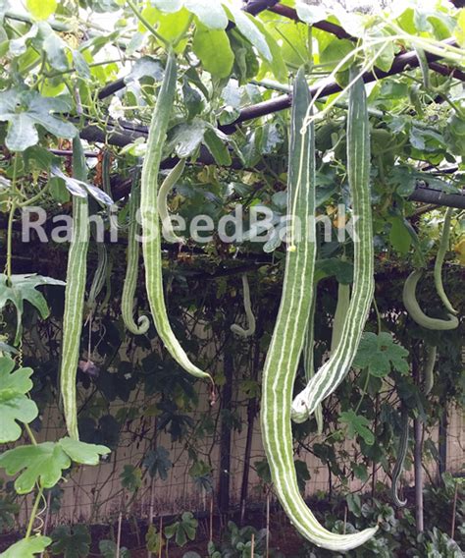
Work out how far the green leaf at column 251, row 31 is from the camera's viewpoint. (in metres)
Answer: Approximately 1.31 m.
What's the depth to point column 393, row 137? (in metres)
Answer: That's 1.90 m.
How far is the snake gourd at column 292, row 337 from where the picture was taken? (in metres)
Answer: 1.22 m from the camera.
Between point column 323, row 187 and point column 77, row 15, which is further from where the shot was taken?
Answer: Point column 323, row 187, it's more distant.
